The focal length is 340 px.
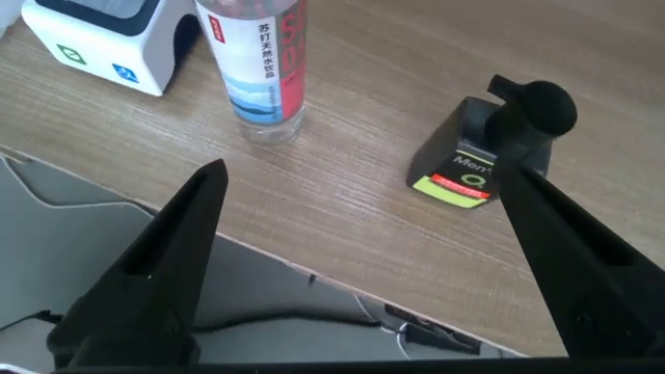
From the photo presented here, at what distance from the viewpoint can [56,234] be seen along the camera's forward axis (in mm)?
930

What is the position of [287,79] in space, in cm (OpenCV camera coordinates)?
(-2.6, -6.4, 20.4)

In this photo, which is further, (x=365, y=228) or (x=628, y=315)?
(x=365, y=228)

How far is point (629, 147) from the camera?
0.330 m

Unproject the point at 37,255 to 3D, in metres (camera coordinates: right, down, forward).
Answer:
(-0.801, 0.188, 0.916)

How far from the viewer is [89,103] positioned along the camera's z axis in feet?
0.937

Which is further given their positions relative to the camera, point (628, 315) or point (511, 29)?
point (511, 29)

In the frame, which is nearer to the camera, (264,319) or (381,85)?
(381,85)

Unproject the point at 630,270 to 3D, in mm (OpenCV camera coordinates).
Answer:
(64, 18, 72)

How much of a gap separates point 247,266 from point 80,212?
0.495m

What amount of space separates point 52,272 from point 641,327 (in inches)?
46.89

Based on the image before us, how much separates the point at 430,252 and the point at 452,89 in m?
0.159

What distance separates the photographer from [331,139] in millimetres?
302

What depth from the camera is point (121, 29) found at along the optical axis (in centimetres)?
24.2

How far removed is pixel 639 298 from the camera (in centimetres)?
6.6

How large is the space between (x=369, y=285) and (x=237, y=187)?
135mm

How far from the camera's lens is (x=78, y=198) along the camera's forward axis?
3.127 ft

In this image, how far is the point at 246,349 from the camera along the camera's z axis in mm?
909

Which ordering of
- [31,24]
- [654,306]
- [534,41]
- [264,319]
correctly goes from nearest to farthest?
[654,306] → [31,24] → [534,41] → [264,319]

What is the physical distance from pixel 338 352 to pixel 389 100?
0.806 meters

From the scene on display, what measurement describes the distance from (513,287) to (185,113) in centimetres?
31.7

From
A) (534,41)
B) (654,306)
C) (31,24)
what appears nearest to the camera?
(654,306)

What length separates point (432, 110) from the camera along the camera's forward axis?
0.319m
